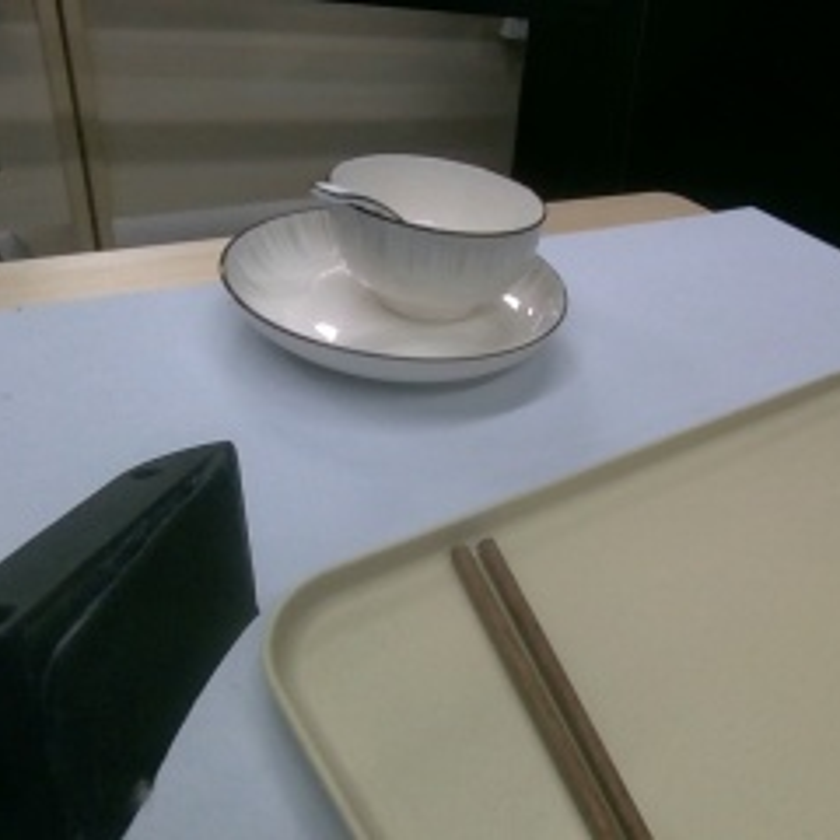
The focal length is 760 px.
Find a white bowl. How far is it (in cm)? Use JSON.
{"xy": [439, 260], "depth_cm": 36.5}
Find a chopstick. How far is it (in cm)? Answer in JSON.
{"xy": [512, 624], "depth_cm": 26.2}
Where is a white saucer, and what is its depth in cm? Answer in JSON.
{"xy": [302, 295], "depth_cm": 41.2}
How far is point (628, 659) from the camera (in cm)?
25.9
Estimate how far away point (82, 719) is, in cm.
6.1
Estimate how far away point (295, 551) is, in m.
0.276
